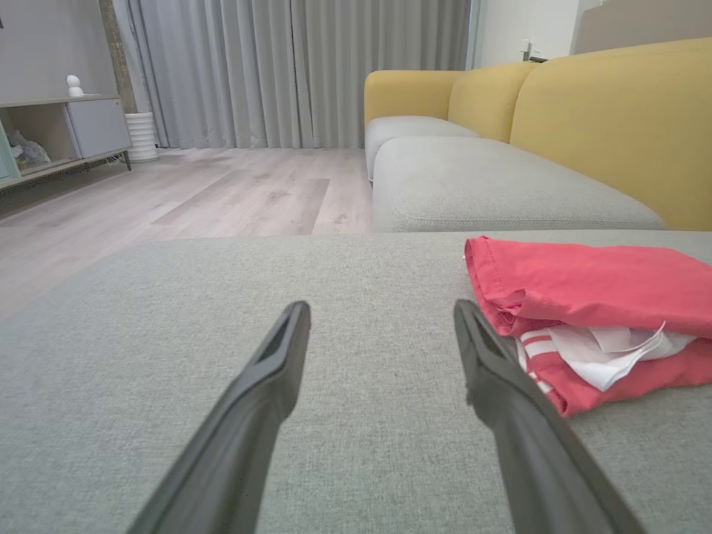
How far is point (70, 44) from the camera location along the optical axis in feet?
8.392

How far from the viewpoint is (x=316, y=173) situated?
100.34 inches

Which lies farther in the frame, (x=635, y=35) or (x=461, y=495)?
(x=635, y=35)

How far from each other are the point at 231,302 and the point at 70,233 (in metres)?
1.659

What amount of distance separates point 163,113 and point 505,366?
4.213 metres

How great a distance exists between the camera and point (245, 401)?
0.227ft

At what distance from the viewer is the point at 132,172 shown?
2631mm

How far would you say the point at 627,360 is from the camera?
0.188 meters

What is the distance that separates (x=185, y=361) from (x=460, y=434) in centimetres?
18.3

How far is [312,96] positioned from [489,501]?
12.313 feet

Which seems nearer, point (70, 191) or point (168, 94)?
point (70, 191)

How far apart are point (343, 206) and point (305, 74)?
84.68 inches

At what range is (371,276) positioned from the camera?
342 mm

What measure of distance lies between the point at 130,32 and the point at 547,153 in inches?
147.91

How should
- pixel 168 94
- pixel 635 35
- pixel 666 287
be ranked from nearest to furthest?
1. pixel 666 287
2. pixel 635 35
3. pixel 168 94

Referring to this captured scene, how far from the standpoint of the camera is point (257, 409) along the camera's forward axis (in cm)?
7.0

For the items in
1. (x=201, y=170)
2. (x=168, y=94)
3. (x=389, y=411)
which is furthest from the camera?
(x=168, y=94)

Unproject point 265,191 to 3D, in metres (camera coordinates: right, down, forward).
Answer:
(-0.517, -0.435, 2.146)

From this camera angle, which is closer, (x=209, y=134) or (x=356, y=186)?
(x=356, y=186)

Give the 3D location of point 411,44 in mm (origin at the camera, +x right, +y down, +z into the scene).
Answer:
(504, -1991, 3254)

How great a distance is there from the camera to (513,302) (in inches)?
9.30

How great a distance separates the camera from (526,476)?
60 millimetres

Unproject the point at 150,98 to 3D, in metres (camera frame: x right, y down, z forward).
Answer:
(-1.925, -1.584, 3.518)
